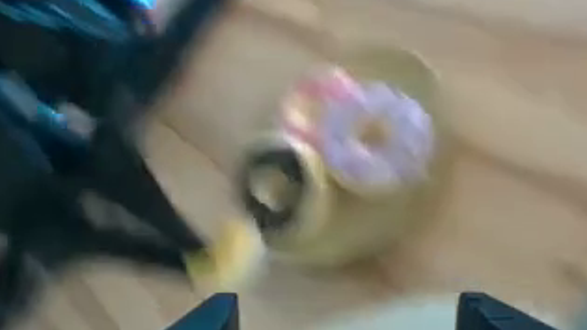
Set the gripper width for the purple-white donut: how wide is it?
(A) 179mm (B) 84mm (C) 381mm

B

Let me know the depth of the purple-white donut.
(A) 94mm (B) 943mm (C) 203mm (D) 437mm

D

